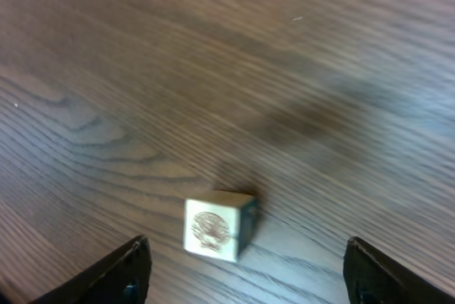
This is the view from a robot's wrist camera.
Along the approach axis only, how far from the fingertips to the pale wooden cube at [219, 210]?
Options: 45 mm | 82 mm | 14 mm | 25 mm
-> 45 mm
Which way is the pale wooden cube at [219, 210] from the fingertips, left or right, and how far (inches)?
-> Left: 0.5 in
